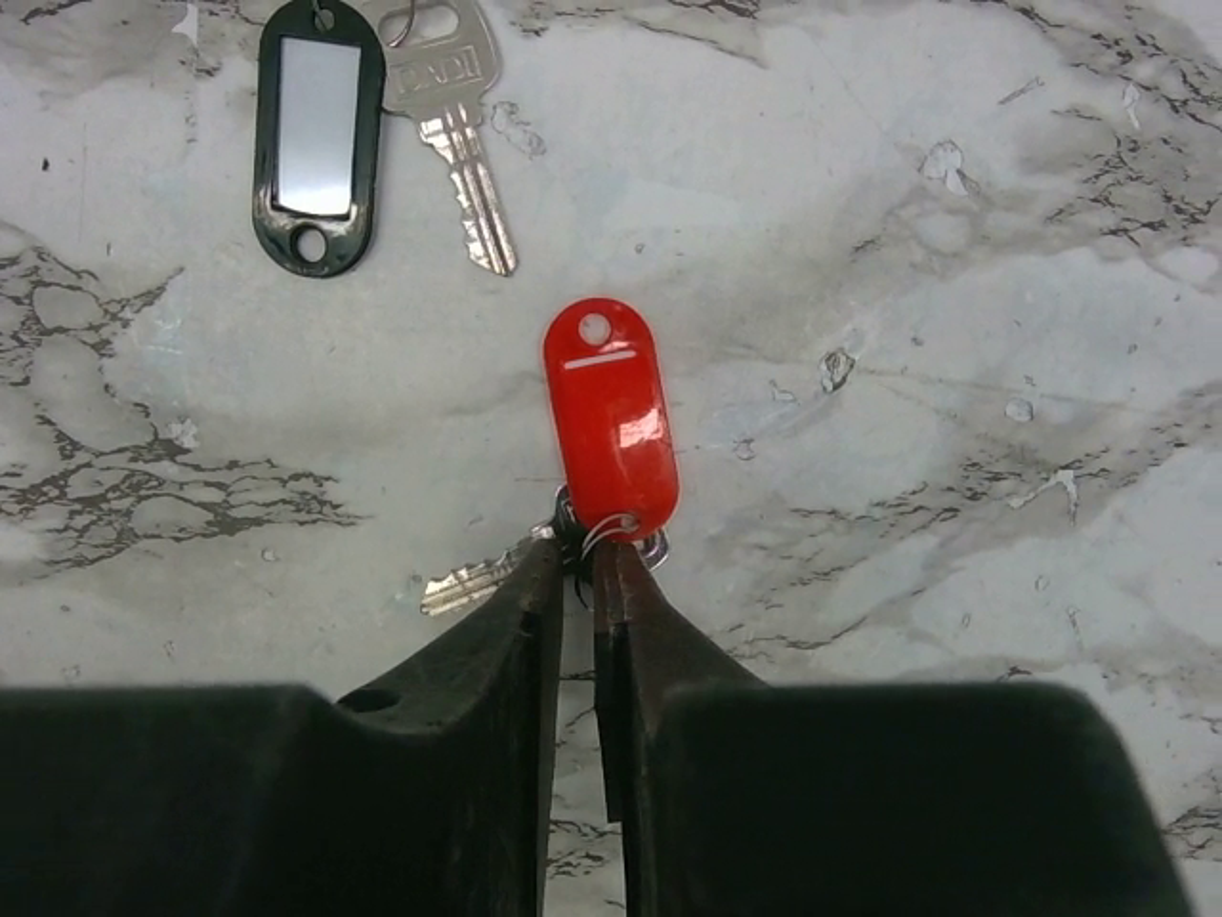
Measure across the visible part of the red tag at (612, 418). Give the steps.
Physical size ≈ 2.2 cm
Edge pixels: (556, 429), (667, 409)
Size in the image = √((667 − 556)² + (429 − 409)²) = 113 px
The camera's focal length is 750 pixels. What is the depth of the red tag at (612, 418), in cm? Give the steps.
Depth = focal length × physical size / size in the image = 750 × 2.2 / 113 = 14.6 cm
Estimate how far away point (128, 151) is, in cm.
13.8
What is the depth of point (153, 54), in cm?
13.6
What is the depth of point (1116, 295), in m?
0.16
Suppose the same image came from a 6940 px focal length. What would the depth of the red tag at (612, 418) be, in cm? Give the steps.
Depth = focal length × physical size / size in the image = 6940 × 2.2 / 113 = 135.1 cm
